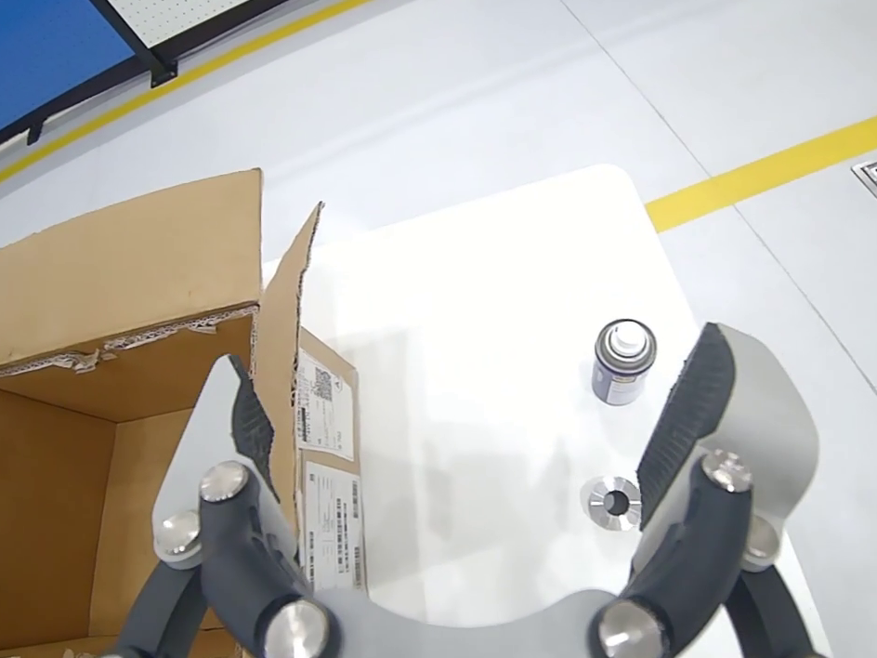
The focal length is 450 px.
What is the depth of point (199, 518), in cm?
7.9
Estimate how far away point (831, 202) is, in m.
1.057
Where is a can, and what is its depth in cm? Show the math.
Pixel: (622, 363)
Endpoints: (594, 360), (652, 364)
Size in the image = √((652 - 594)² + (364 - 360)²) = 58 px
True size ≈ 4.1 cm
Distance = focal length × true size / size in the image = 450 × 4.1 / 58 = 31.8 cm
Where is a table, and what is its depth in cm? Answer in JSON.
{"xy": [500, 256], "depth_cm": 48.5}
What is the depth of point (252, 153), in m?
1.589
